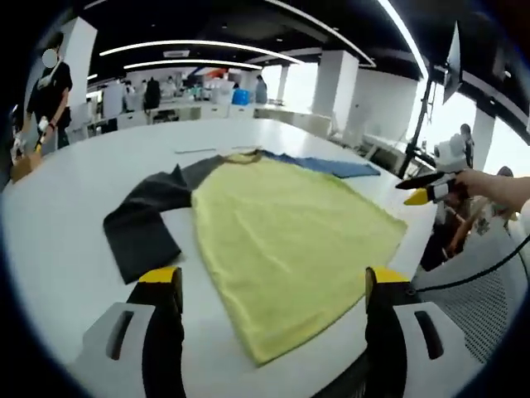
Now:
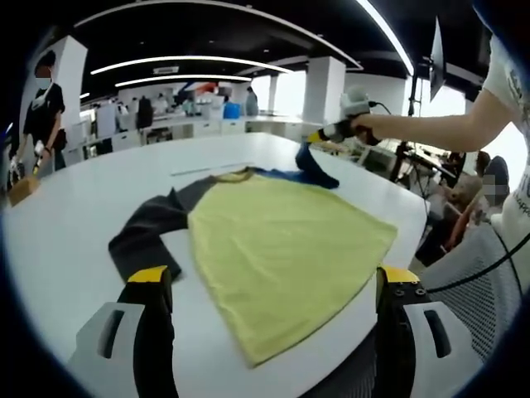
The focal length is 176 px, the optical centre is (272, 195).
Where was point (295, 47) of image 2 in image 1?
[308, 39]
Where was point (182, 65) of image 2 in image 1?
[193, 49]
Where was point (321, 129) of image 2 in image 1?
moved
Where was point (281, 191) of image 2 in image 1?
[291, 176]
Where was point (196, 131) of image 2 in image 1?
[204, 115]
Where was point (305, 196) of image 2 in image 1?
[316, 183]
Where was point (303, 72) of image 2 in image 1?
[315, 64]
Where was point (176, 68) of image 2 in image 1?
[187, 52]
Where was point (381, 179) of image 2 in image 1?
[390, 175]
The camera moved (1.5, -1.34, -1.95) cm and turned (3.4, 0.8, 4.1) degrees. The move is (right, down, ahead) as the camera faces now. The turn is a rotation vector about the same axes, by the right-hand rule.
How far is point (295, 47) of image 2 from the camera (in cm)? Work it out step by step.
Same point in image 1: (308, 39)
Lens distortion: too large to triangulate
Estimated depth ≈ 307.4 cm
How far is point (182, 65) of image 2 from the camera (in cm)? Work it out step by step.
Same point in image 1: (193, 49)
Lens distortion: too large to triangulate
Estimated depth ≈ 373.4 cm
